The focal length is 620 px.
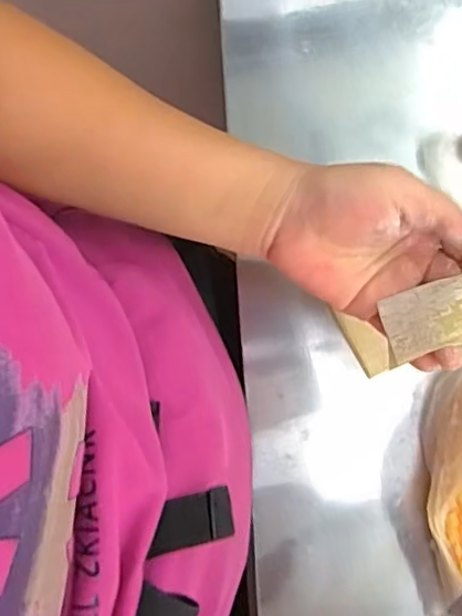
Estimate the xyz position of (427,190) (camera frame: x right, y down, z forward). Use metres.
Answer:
(0.098, -0.059, 0.295)

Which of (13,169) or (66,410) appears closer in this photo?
(66,410)

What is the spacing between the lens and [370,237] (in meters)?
0.31

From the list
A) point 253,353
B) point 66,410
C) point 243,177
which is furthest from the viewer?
point 253,353

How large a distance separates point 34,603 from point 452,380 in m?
0.28

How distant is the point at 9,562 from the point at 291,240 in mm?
188

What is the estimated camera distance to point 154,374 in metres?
0.33

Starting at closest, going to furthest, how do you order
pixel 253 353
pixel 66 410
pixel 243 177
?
pixel 66 410 < pixel 243 177 < pixel 253 353

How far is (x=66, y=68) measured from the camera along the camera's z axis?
31.5 cm

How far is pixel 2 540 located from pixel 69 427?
0.124 ft

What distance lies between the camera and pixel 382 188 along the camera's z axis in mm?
298

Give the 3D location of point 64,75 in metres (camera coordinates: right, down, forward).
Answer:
(-0.081, -0.117, 0.314)

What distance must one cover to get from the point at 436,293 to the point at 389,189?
56 mm

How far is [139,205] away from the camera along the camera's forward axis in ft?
1.09

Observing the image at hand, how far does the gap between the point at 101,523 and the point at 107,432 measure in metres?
0.03

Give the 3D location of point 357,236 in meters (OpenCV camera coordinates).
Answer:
(0.065, -0.038, 0.310)

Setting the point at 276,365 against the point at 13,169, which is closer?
the point at 13,169

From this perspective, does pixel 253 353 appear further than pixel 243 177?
Yes

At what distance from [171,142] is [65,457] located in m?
0.17

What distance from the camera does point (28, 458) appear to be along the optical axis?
0.669 feet

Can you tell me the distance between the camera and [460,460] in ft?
1.22

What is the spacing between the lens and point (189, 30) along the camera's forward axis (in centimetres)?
134.5

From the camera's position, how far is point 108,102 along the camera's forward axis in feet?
1.06
